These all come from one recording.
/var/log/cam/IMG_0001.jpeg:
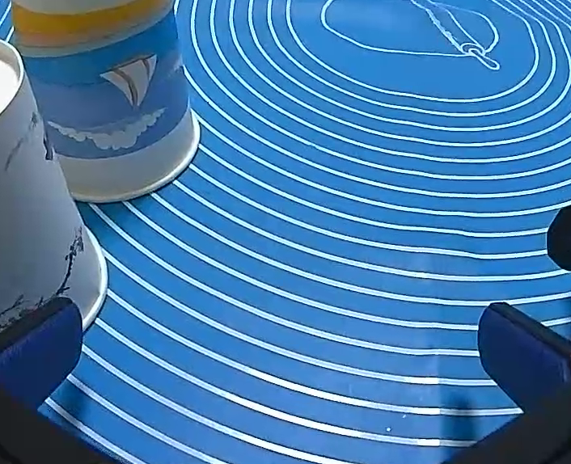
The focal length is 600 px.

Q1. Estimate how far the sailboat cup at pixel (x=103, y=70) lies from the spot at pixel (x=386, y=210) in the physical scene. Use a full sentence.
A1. The direct distance between the spot at pixel (x=386, y=210) and the sailboat cup at pixel (x=103, y=70) works out to 11 centimeters.

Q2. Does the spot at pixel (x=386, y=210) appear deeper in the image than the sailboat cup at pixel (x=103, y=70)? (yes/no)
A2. yes

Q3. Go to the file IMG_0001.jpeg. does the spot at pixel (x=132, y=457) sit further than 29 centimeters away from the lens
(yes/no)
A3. no

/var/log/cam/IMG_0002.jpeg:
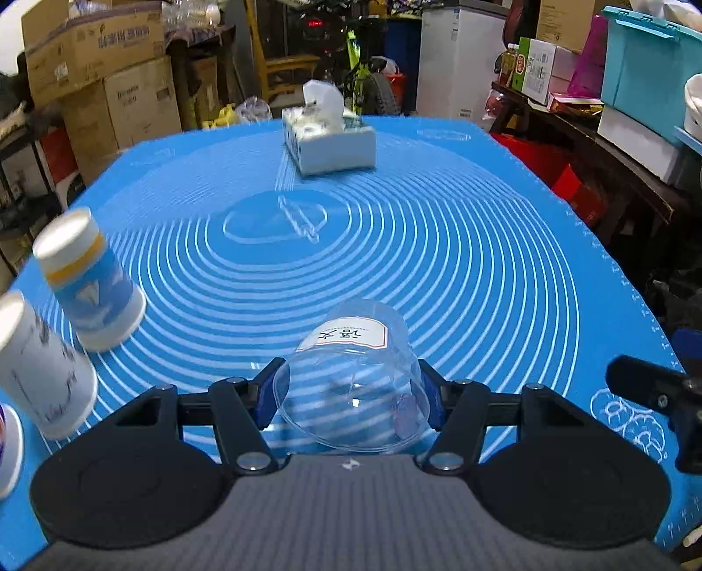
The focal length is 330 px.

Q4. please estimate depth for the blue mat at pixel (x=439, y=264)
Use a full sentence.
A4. The blue mat at pixel (x=439, y=264) is at a depth of 25 centimeters.

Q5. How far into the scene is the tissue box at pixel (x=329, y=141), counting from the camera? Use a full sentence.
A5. The camera is separated from the tissue box at pixel (x=329, y=141) by 33 centimeters.

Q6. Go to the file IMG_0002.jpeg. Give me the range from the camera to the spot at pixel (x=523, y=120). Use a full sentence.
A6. The z-distance from the camera to the spot at pixel (x=523, y=120) is 104 centimeters.

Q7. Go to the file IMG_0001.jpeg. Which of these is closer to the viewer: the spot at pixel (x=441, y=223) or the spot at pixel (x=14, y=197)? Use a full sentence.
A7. Of the spot at pixel (x=441, y=223) and the spot at pixel (x=14, y=197), the one in front from the camera's view is the spot at pixel (x=14, y=197).

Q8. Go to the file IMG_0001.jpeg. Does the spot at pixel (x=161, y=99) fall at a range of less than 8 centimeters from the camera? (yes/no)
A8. no

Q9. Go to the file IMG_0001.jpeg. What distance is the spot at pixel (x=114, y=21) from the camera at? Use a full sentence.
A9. Along the camera's viewing axis, the spot at pixel (x=114, y=21) is 16 centimeters out.

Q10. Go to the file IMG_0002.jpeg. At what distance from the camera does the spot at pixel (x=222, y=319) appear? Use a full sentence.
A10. The z-distance from the camera to the spot at pixel (x=222, y=319) is 21 centimeters.

